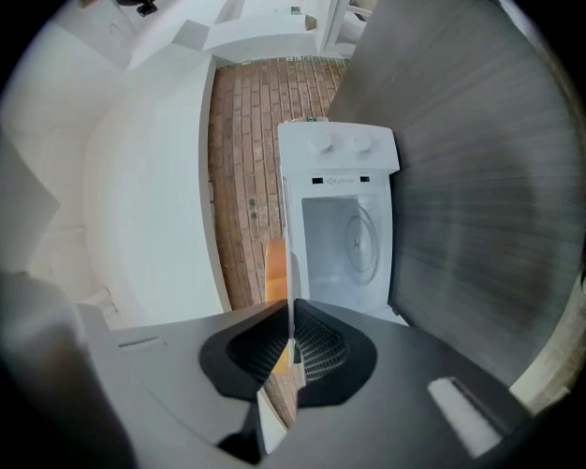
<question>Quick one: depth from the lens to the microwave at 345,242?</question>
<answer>49.3 cm</answer>
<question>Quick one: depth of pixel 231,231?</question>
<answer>76.6 cm</answer>
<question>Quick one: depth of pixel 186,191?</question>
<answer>59.0 cm</answer>
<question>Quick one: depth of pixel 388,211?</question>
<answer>28.4 cm</answer>
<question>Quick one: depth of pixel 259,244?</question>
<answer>78.0 cm</answer>
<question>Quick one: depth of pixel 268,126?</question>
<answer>67.3 cm</answer>
